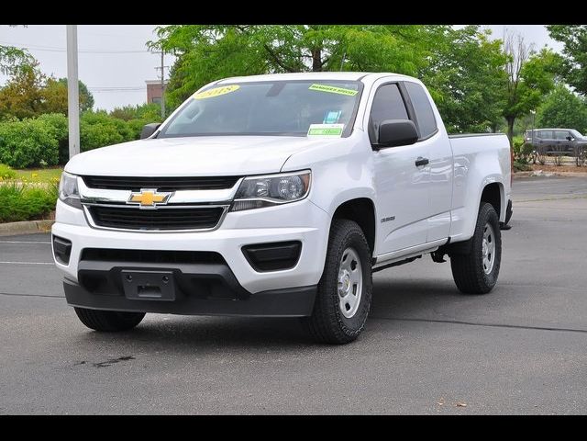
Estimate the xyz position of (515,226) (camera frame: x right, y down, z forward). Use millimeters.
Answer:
(3737, 100, 18109)

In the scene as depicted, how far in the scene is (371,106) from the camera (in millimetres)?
8391

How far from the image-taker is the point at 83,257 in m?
7.31

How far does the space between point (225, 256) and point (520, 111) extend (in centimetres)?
4427

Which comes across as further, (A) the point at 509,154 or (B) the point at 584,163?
(B) the point at 584,163

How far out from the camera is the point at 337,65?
27.3 m

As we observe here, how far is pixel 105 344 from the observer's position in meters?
7.69

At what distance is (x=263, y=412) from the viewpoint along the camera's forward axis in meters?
5.63

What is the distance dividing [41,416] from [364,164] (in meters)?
3.26

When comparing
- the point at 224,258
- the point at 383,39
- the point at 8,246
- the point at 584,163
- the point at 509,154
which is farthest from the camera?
the point at 584,163

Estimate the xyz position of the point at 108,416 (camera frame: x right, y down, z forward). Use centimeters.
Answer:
(-95, 101, 556)

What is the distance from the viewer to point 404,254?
867 centimetres

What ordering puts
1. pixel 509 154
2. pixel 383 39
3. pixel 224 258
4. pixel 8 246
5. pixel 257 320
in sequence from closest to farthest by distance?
pixel 224 258
pixel 257 320
pixel 509 154
pixel 8 246
pixel 383 39

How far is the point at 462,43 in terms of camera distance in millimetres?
45000

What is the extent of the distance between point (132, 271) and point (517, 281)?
5245 mm

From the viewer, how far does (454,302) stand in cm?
968

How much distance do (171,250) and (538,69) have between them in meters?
45.1

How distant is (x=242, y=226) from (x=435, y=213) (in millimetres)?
2622

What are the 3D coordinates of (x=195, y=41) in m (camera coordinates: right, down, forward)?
(-2.46, -4.49, 27.12)

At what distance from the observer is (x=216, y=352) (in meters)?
7.36

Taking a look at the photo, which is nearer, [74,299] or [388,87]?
[74,299]

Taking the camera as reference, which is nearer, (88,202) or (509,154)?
(88,202)

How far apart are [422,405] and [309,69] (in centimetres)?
2297
